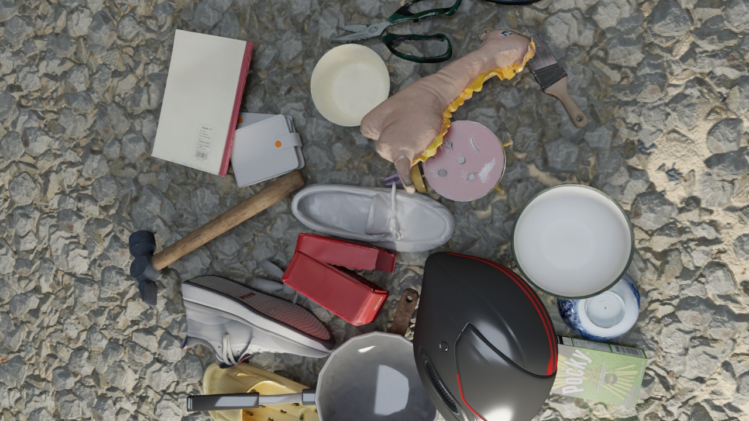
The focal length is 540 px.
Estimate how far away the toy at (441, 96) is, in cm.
70.8
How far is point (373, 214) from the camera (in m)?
0.760
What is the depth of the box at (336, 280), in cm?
75.6
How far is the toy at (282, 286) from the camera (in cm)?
84.5
